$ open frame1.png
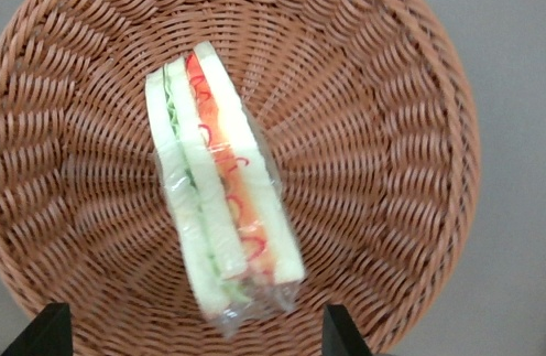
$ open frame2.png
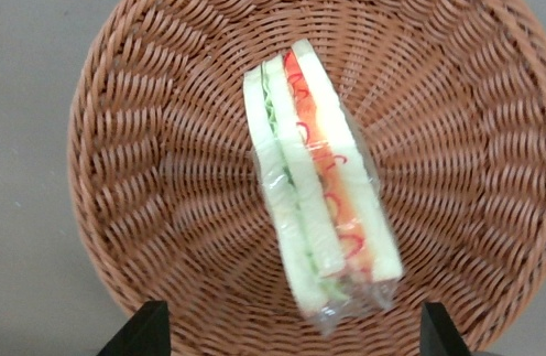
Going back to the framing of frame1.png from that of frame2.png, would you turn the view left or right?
Right

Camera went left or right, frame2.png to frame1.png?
Right

